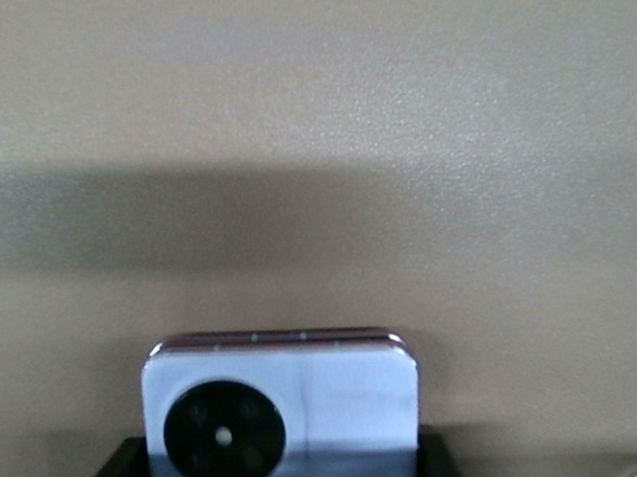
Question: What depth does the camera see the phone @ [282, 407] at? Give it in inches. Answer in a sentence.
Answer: Along the camera's viewing axis, the phone @ [282, 407] is 5.0in out.

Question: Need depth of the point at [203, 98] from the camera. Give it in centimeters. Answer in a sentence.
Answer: Measured from the camera, the point at [203, 98] is 13.5cm away.

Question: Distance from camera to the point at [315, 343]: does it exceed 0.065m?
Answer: yes

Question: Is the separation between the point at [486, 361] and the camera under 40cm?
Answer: yes

